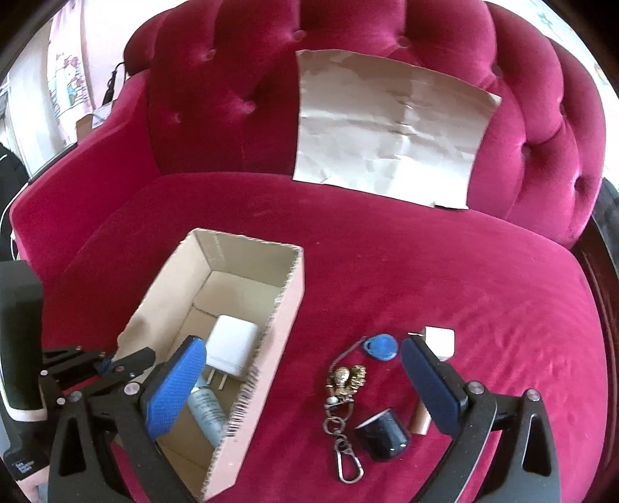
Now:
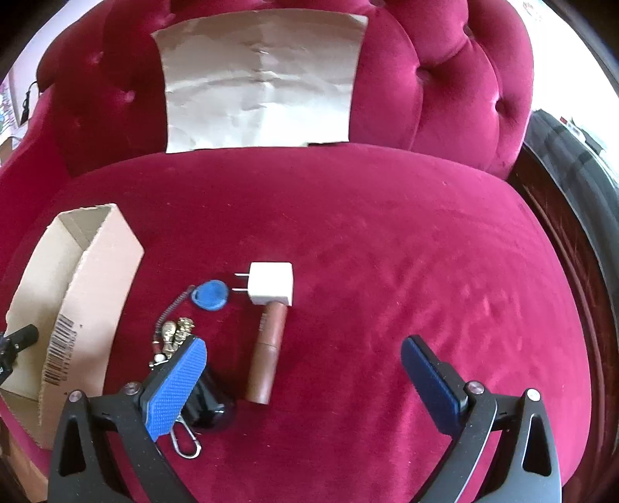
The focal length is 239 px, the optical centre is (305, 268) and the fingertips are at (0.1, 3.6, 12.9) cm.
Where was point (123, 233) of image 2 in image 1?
[300, 276]
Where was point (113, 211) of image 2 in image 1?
[300, 256]
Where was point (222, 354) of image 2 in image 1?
[390, 397]
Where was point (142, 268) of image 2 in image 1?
[303, 309]
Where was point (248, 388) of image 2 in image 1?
[413, 423]
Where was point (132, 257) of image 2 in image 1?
[297, 298]
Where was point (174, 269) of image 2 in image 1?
[338, 315]
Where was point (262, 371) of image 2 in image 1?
[426, 412]
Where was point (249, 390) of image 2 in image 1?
[414, 425]
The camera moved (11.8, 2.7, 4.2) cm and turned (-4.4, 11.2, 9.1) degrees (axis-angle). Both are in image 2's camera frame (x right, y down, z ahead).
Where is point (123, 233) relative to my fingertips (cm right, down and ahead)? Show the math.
Same point in image 1: (300, 276)
Lens distortion: too large to triangulate
Depth: about 16.8 cm
Right of the camera: about -16.5 cm
Down from the camera: about -3.2 cm
Offset = (right, down, depth) - fingertips = (-16.5, -3.2, 16.8) - (0.1, 3.6, 12.9) = (-16.6, -6.8, 3.9) cm
Between the fingers? no
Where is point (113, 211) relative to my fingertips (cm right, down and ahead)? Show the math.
Same point in image 1: (300, 256)
Lens distortion: too large to triangulate
Depth: about 14.9 cm
Right of the camera: about -16.2 cm
Down from the camera: about -4.9 cm
Offset = (right, down, depth) - fingertips = (-16.2, -4.9, 14.9) - (0.1, 3.6, 12.9) = (-16.3, -8.5, 2.0) cm
Between the fingers? no
